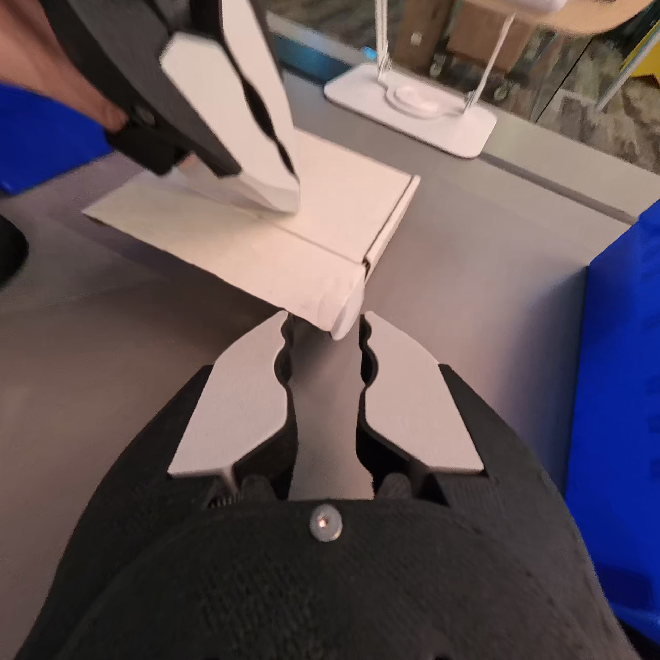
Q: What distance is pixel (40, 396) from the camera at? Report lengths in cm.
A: 15 centimetres, roughly.
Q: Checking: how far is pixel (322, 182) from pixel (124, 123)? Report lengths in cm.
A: 11 centimetres or so.
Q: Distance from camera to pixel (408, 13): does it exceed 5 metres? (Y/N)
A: N
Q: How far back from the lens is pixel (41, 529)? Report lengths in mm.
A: Close to 124 millimetres.
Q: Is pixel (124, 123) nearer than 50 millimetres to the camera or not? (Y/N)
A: N
